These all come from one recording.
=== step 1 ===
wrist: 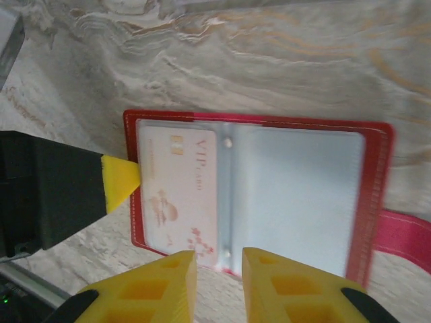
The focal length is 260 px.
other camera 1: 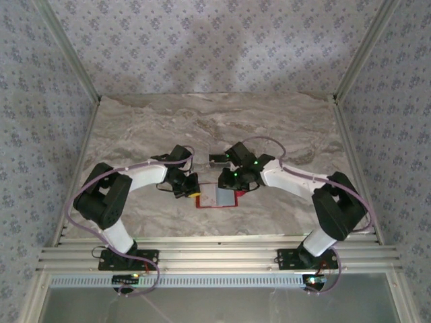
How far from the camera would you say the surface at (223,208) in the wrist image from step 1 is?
It's about 156 mm away.
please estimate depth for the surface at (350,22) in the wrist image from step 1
Maybe 111 mm.
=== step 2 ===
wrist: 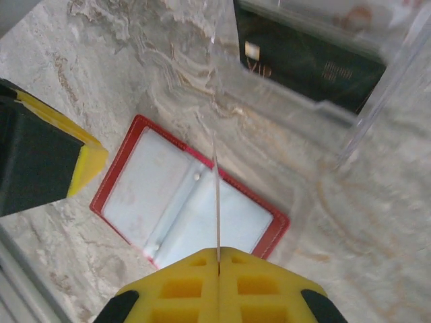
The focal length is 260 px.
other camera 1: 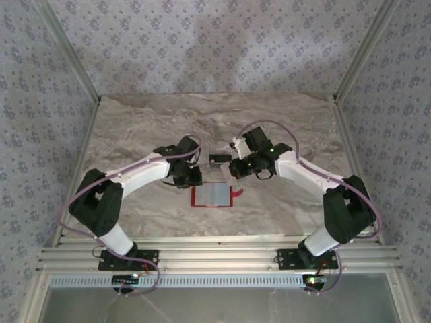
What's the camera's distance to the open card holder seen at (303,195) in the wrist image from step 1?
It's 133 mm away.
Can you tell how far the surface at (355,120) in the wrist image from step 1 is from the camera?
About 119 mm.
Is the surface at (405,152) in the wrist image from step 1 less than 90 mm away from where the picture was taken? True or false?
false
